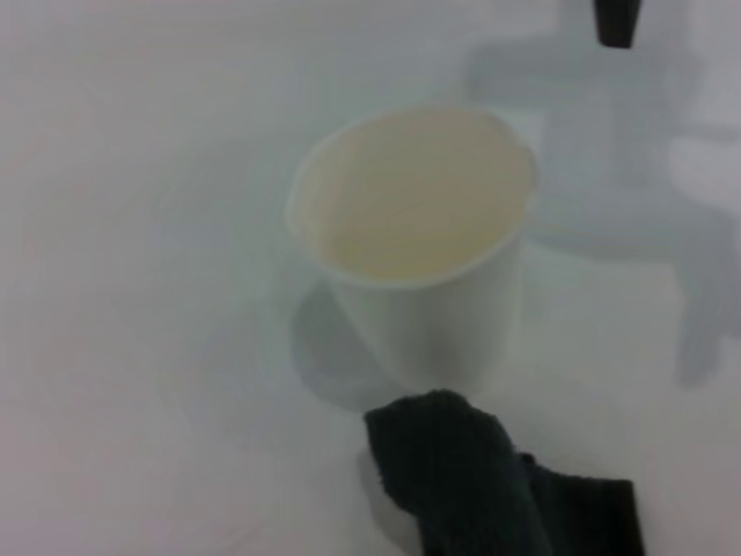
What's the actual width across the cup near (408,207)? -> 6 cm
